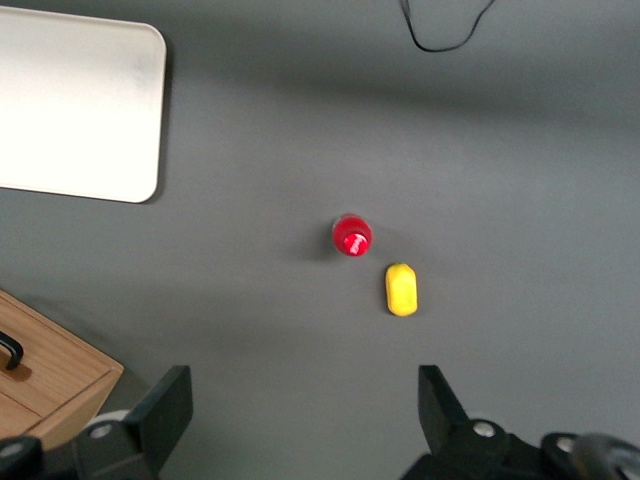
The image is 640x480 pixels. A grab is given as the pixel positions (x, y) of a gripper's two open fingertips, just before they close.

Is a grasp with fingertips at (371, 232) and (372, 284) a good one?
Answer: No

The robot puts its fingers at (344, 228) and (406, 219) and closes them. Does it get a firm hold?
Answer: No

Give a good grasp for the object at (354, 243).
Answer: [[320, 243], [383, 229]]

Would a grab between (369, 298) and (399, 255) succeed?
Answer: No

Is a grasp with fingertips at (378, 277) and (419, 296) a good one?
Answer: Yes

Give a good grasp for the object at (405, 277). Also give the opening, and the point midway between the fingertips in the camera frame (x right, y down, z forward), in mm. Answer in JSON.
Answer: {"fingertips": [[378, 289], [418, 286]], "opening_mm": 63, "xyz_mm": [116, 74, 604]}

